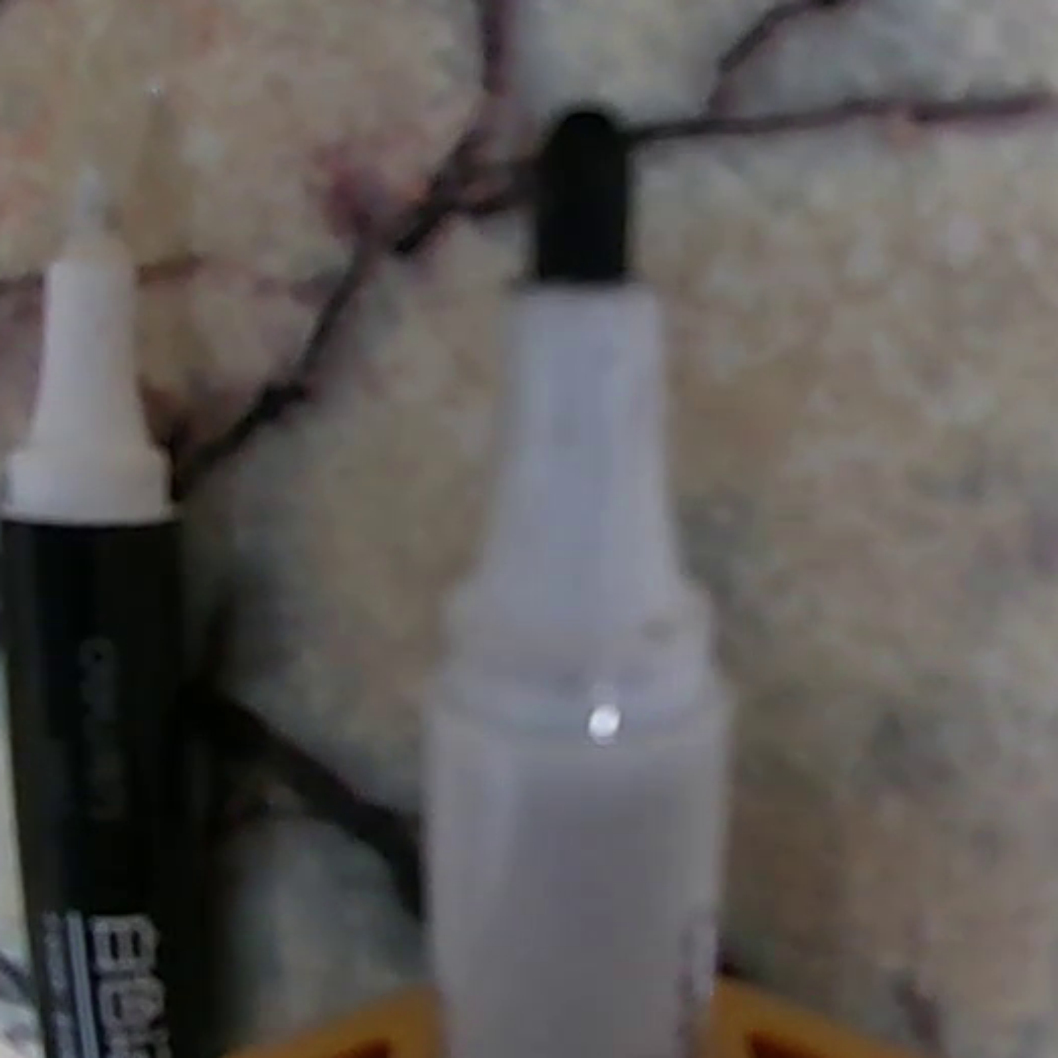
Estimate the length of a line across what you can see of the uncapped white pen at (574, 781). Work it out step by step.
True size: about 1.4 cm
Edge pixels: (423, 781), (727, 781)
Size in the image = 727 - 423 = 304 px
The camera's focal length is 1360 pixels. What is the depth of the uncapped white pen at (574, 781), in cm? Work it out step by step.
Distance = focal length * true size / size in the image = 1360 * 1.4 / 304 = 6.3 cm
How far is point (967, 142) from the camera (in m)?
0.092
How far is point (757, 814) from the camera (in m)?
0.095
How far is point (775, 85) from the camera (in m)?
0.095
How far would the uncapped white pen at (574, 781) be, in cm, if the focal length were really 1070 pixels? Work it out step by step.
Distance = focal length * true size / size in the image = 1070 * 1.4 / 304 = 4.9 cm
